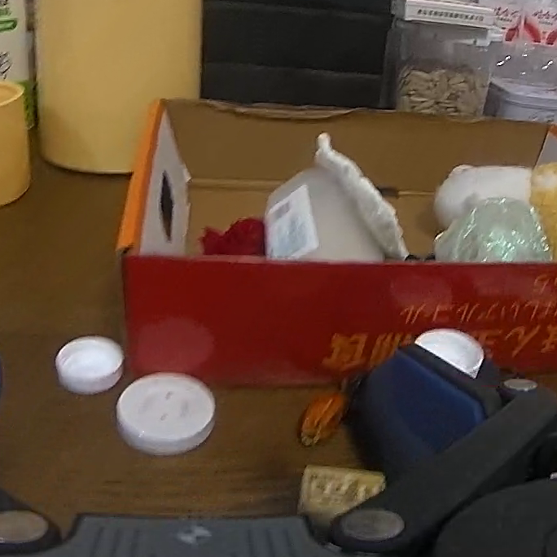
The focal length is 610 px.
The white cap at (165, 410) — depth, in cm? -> ~23.7 cm.
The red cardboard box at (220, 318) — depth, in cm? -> ~24.4 cm.
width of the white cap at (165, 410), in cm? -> ~4.0 cm.
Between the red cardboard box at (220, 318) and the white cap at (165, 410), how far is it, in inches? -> ~1.7 in.
